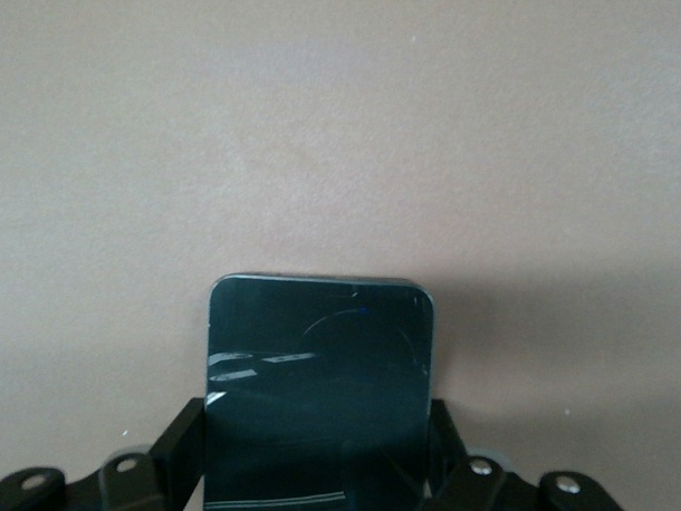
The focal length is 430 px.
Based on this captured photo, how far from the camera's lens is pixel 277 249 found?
15.5 cm

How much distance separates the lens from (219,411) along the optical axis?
141 mm

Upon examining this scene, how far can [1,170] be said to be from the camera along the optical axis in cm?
16.5

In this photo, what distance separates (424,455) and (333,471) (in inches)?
1.18

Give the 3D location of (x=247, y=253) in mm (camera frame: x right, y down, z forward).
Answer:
(-33, -1, 156)

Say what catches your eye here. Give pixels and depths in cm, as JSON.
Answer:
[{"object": "black glossy phone", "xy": [318, 369], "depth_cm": 13.8}]

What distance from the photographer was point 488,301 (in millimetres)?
147

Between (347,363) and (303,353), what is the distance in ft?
0.05

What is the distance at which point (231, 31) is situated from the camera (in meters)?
0.16

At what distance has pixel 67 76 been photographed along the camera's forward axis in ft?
0.53

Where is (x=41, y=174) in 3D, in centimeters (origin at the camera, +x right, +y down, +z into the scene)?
(-11.2, -3.0, 16.3)

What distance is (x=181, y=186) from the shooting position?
0.16m

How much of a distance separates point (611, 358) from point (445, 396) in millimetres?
57

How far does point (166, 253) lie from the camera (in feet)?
0.52
